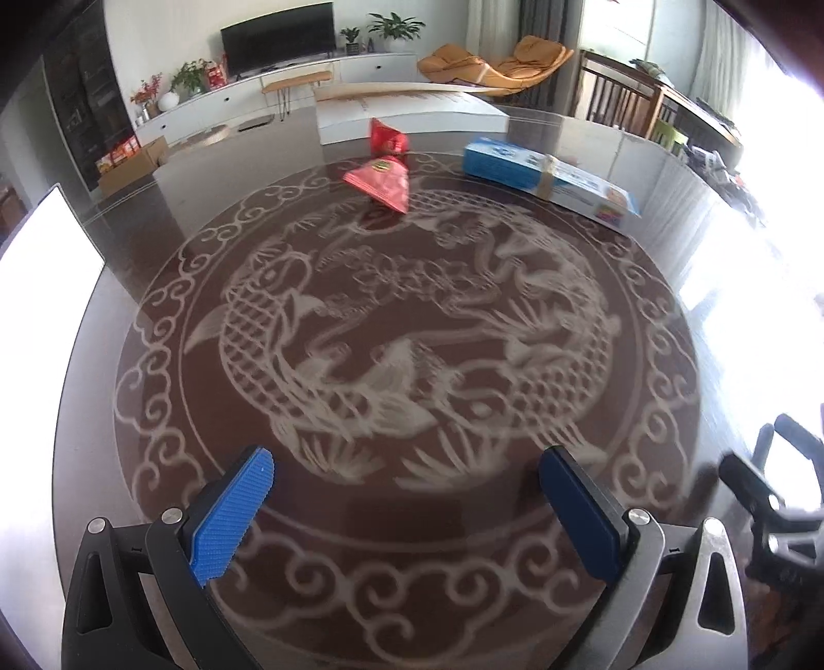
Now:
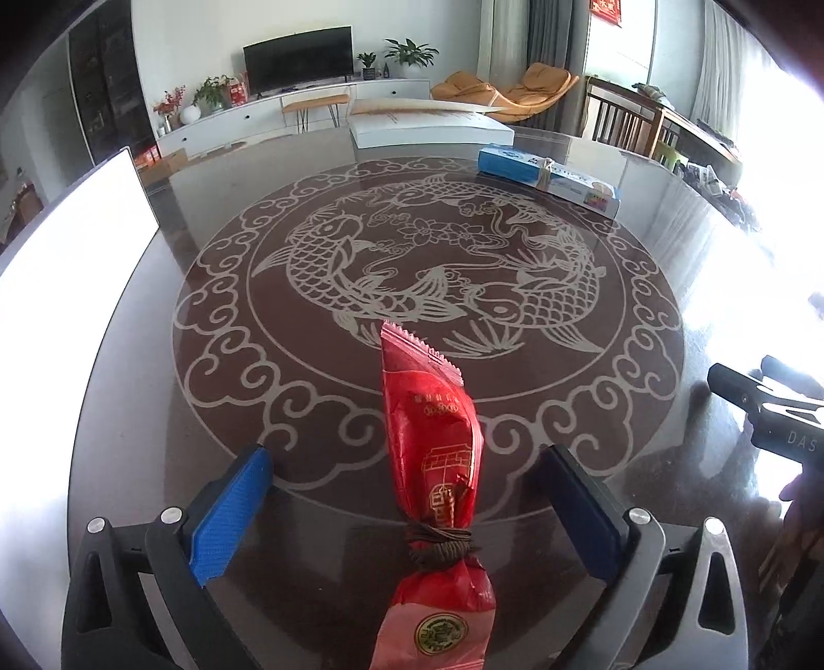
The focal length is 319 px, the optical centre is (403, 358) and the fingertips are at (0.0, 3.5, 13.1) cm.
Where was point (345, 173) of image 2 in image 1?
[300, 184]
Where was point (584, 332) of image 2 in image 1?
[585, 430]
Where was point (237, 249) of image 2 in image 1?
[172, 306]
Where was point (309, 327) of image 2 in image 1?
[245, 437]
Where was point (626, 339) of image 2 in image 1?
[634, 429]
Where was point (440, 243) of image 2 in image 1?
[407, 298]
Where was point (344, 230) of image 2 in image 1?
[288, 279]
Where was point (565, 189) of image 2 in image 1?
[571, 199]
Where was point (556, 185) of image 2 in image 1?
[561, 194]
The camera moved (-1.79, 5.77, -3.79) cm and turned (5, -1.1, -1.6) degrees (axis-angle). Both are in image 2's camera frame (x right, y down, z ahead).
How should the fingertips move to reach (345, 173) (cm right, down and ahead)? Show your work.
Match in image 1: (300, 184)
Lens distortion: too large to triangulate
Depth by eye ≈ 26.8 cm
Right of the camera ≈ -5.6 cm
Down from the camera ≈ -17.8 cm
From the fingertips = (right, down, depth) - fingertips = (-5.6, -17.8, 26.8) - (0.0, 3.5, 13.1) = (-5.6, -21.3, 13.7) cm
Is that point where the fingertips would close? no
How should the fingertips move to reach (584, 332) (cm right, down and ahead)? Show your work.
Match in image 1: (585, 430)
Lens distortion: too large to triangulate
Depth by eye ≈ 15.2 cm
Right of the camera ≈ 9.8 cm
Down from the camera ≈ -1.4 cm
From the fingertips = (right, down, depth) - fingertips = (9.8, -1.4, 15.2) - (0.0, 3.5, 13.1) = (9.8, -4.9, 2.1) cm
Is that point where the fingertips would close? no
